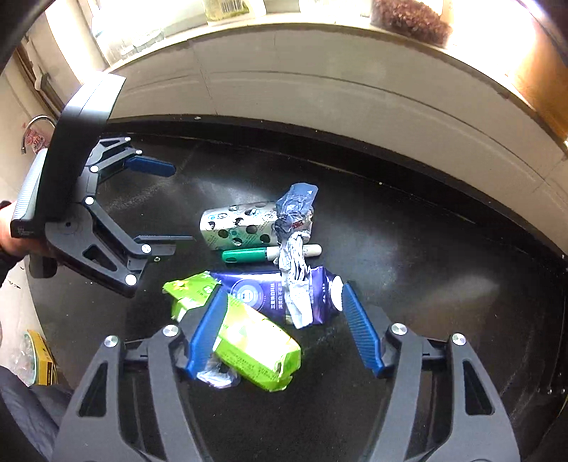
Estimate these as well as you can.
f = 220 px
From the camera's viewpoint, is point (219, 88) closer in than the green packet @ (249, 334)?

no

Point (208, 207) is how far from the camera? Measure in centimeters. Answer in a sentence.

That's 25.8 centimetres.

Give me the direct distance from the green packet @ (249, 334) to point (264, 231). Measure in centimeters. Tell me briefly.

Best guess: 10.1 centimetres.

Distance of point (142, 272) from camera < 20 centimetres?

yes

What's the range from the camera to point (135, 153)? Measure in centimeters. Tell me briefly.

Looks like 17.5 centimetres.

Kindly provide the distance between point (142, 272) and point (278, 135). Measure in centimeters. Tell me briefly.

Best guess: 20.7 centimetres.

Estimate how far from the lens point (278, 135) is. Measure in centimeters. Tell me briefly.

24.5 centimetres or so.

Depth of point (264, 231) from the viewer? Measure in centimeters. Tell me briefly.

Estimated at 21.4 centimetres.

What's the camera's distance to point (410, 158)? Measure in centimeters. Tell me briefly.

20.1 centimetres from the camera.

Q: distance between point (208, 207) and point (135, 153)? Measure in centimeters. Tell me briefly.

11.3 centimetres

